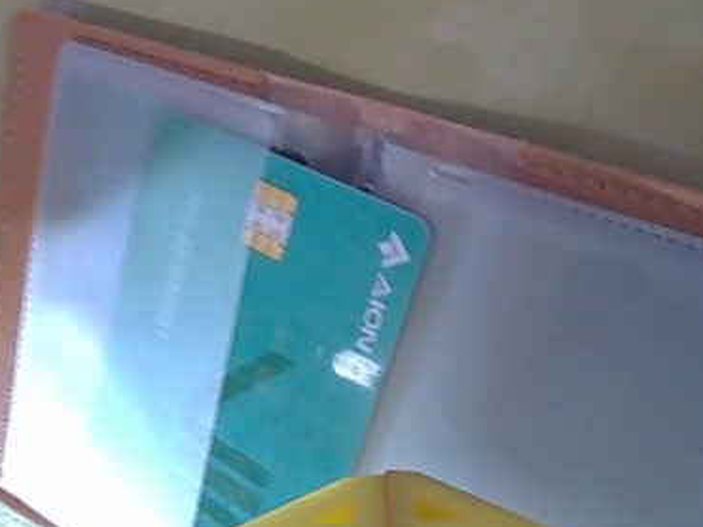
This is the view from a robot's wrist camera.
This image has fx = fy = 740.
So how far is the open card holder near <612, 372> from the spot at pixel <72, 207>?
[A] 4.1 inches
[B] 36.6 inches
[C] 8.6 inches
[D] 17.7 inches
A

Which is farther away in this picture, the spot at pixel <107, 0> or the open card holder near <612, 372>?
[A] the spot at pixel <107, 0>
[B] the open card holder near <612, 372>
A

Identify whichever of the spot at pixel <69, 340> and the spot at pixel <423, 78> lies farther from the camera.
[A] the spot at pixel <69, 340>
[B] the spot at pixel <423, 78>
A

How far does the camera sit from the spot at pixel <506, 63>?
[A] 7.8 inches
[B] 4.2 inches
B

